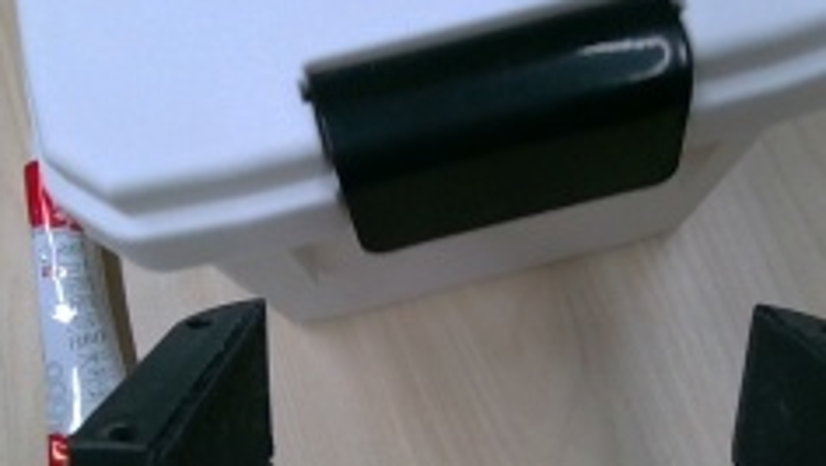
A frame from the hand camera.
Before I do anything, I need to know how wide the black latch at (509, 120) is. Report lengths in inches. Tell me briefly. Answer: The true width of the black latch at (509, 120) is 1.4 in.
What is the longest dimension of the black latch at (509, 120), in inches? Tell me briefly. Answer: The true length of the black latch at (509, 120), not its pixel size, is 2.6 in.
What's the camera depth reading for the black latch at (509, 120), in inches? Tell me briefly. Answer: The distance between the lens and the black latch at (509, 120) is 5.4 in.
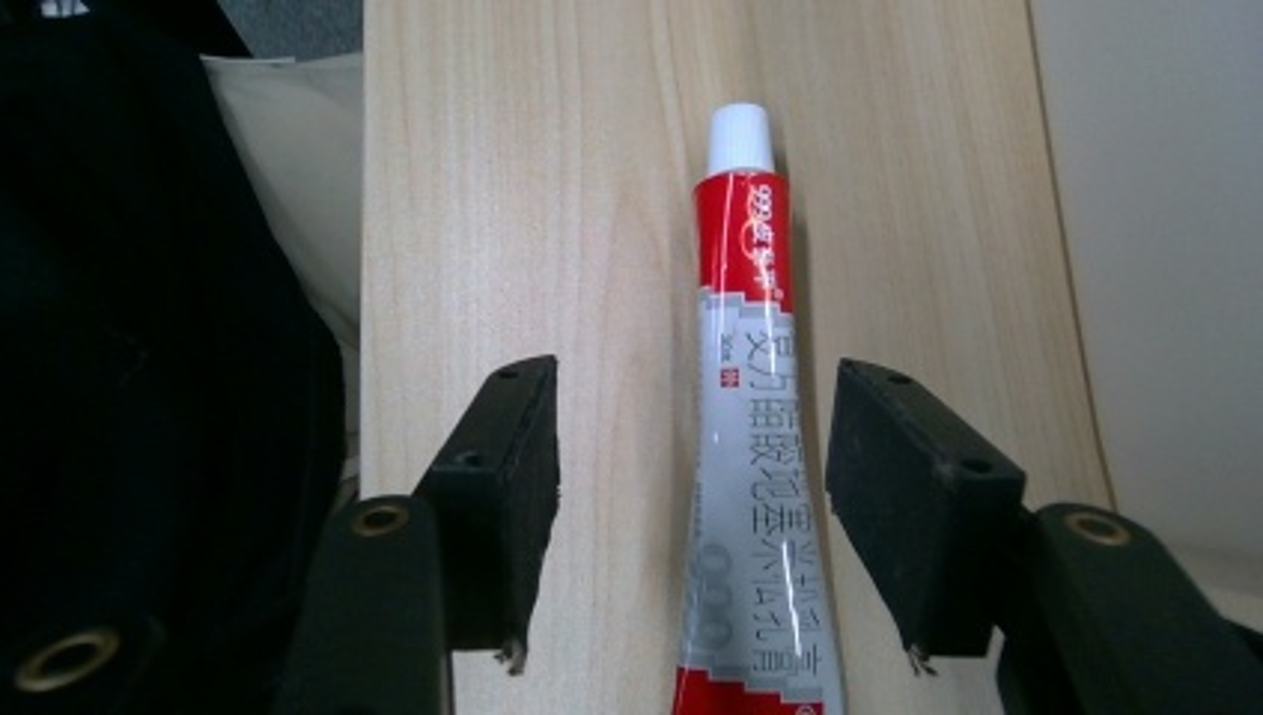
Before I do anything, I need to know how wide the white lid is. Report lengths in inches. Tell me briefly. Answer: The true width of the white lid is 0.5 in.
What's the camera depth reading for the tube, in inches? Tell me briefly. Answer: The distance between the lens and the tube is 4.9 in.
